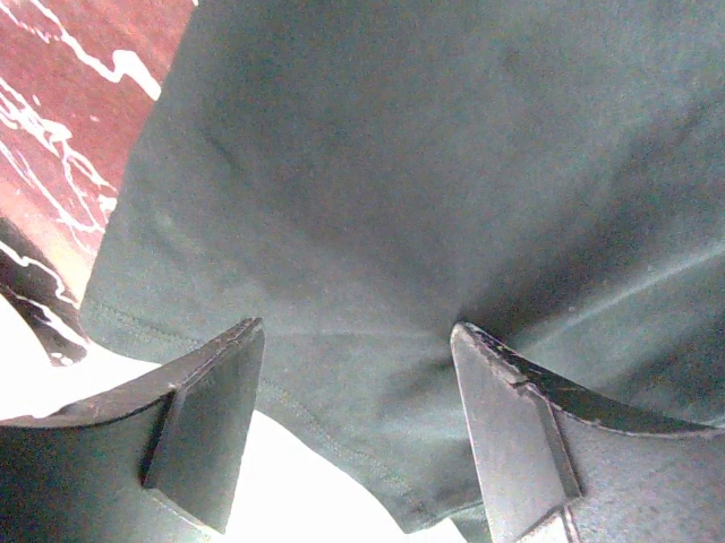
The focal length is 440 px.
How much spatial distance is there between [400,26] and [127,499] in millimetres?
106

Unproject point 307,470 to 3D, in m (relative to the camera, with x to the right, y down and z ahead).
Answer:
(-0.033, 0.115, 0.260)

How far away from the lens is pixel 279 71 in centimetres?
11.5

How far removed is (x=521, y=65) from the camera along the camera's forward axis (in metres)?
0.099

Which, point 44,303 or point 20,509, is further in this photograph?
point 44,303

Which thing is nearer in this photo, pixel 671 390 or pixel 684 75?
pixel 684 75

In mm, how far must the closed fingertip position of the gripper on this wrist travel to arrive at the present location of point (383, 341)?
18

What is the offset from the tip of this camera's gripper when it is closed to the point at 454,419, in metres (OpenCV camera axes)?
(0.038, 0.038, 0.027)

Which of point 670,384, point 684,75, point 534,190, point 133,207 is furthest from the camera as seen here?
point 133,207

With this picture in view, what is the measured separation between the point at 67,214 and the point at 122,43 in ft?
0.287

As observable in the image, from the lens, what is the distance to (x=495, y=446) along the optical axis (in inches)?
4.11

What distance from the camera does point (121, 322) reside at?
202 mm

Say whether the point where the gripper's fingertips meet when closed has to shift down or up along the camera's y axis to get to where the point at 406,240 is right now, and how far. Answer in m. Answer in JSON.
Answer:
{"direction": "up", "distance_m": 0.030}

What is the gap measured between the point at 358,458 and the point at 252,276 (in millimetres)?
117

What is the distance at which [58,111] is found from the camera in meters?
0.147

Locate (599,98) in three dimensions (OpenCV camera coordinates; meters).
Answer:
(0.053, -0.040, 0.099)

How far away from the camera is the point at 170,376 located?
93mm

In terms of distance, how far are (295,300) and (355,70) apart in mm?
85

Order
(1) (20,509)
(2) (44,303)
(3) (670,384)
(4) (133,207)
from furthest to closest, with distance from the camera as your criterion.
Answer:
(2) (44,303)
(4) (133,207)
(3) (670,384)
(1) (20,509)

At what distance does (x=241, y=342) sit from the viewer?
122mm

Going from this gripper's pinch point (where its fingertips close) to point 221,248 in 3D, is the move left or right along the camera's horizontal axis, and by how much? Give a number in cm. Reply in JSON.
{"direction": "left", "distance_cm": 5.0}

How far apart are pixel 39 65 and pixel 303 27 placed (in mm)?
94

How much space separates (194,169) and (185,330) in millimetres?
84

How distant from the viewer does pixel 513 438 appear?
0.092m

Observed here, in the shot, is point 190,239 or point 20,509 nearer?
point 20,509

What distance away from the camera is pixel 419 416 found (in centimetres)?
18.2

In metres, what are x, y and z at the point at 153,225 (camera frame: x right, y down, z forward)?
(-0.078, -0.019, 0.163)
